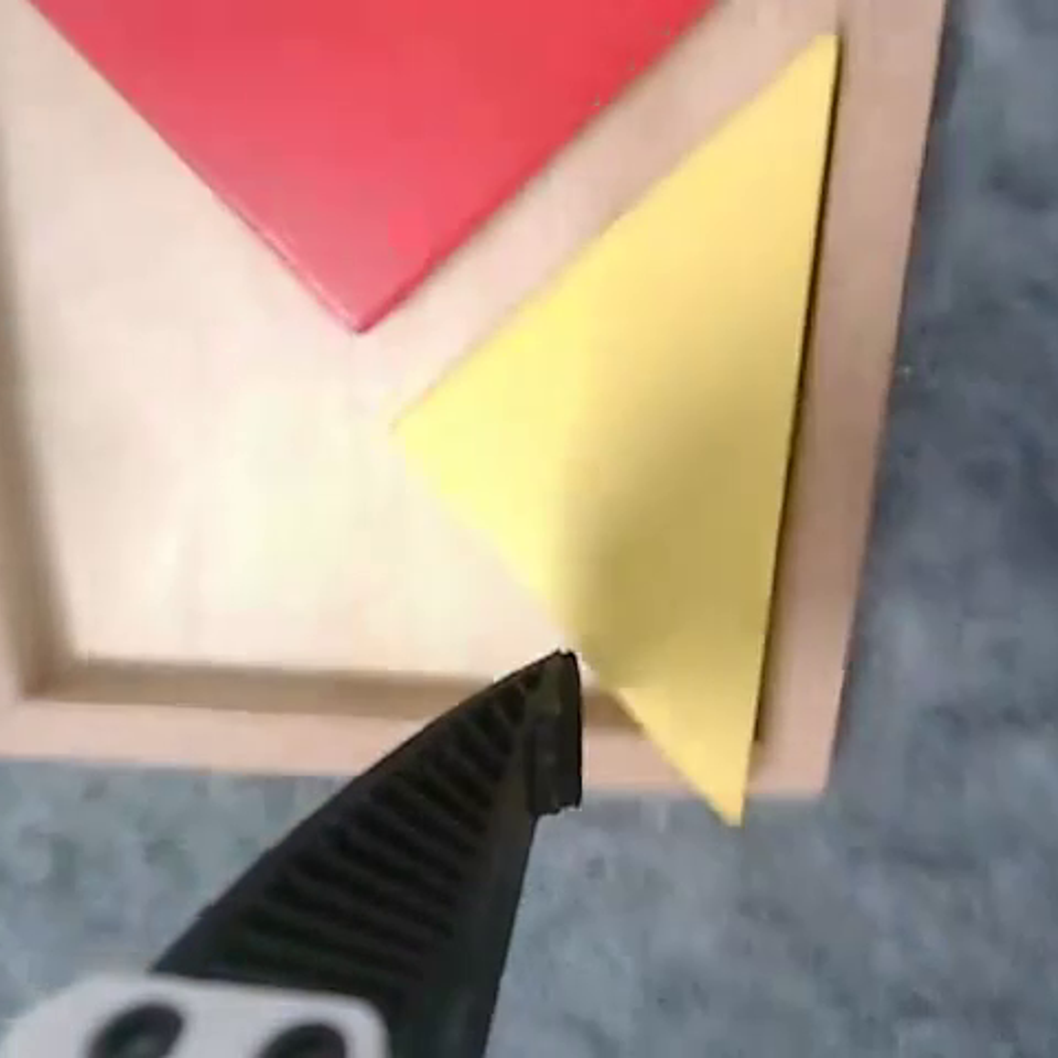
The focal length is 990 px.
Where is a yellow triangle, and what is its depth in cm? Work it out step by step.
Position in the image: (613, 439)
Edges: (440, 385), (790, 429)
Apparent size = √((790 - 440)² + (429 - 385)²) = 353 px
Real size ≈ 4.4 cm
Depth = focal length × real size / apparent size = 990 × 4.4 / 353 = 12.3 cm
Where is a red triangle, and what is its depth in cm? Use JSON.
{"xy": [362, 126], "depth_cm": 11.1}
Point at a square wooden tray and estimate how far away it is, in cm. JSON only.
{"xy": [197, 567], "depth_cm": 13.7}
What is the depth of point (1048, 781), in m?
0.151
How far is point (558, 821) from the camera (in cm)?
15.5
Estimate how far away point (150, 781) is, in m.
0.152
